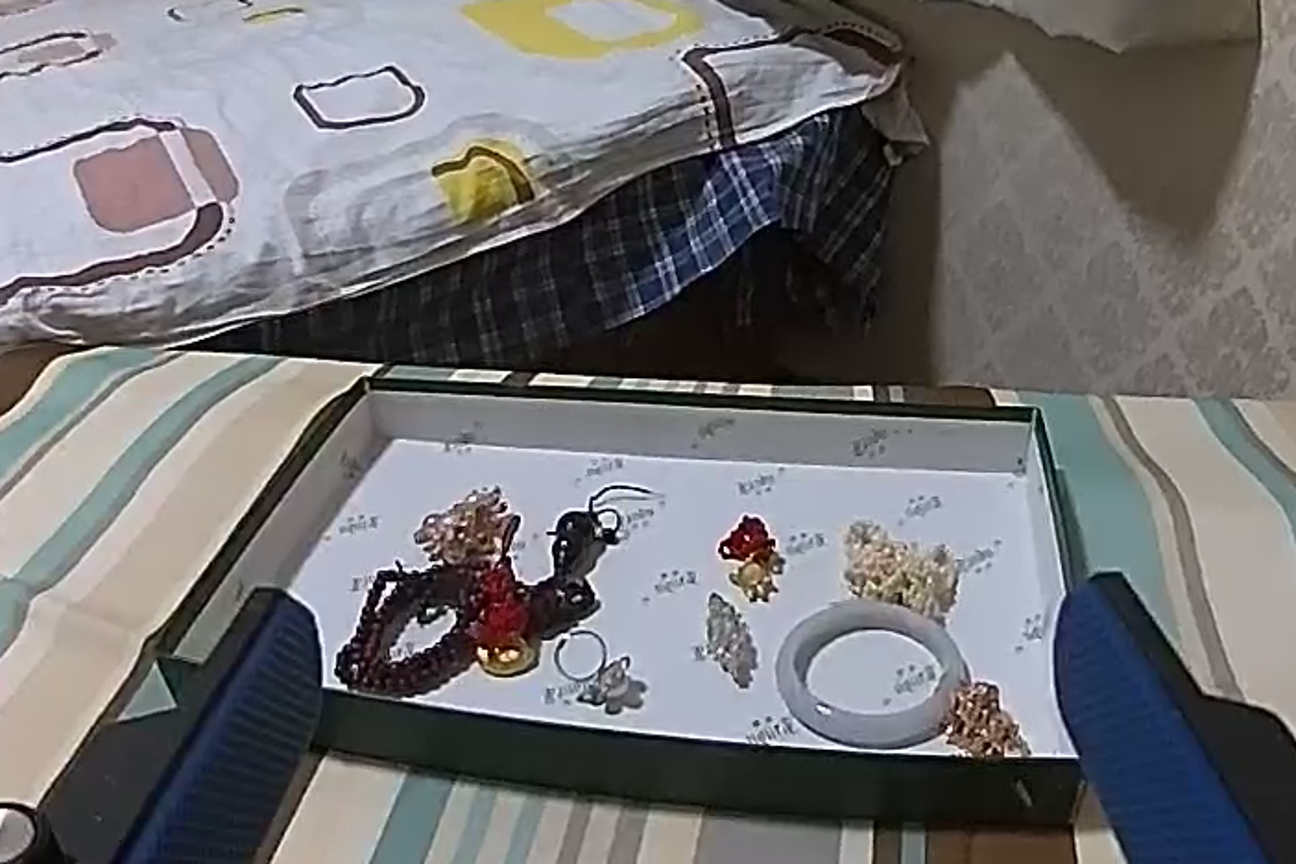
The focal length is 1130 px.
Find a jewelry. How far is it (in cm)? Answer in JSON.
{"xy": [905, 575], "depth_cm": 42.8}
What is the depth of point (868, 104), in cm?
110.4
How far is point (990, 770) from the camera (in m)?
0.318
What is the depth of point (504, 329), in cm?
98.5
